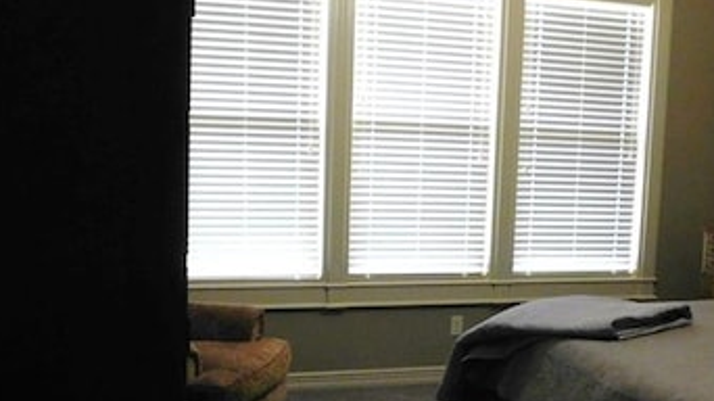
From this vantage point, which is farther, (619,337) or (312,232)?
(312,232)

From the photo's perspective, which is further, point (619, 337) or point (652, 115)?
point (652, 115)

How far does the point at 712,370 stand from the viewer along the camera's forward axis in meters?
2.53

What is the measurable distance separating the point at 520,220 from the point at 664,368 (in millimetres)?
2381

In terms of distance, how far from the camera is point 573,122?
4966 millimetres

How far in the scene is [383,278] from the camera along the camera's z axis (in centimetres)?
472

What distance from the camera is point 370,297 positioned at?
4701mm

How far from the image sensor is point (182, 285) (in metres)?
1.82

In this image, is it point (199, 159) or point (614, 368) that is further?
point (199, 159)

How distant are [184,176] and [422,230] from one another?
305cm

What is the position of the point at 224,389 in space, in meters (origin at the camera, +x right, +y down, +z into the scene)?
(-0.51, 0.73, 3.27)

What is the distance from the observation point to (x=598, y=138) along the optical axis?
16.5 ft

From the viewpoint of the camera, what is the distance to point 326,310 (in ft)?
15.3

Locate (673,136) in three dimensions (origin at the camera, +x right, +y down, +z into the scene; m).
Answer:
(1.92, -0.38, 5.15)

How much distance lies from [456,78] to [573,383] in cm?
233

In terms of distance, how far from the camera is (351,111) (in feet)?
15.1

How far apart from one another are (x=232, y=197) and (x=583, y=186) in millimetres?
2056

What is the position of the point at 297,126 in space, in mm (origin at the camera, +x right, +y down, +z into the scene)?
(-313, -388, 4570)

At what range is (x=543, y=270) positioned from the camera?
4995mm

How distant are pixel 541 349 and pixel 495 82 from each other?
6.86ft

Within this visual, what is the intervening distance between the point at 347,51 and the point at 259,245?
1.13 metres
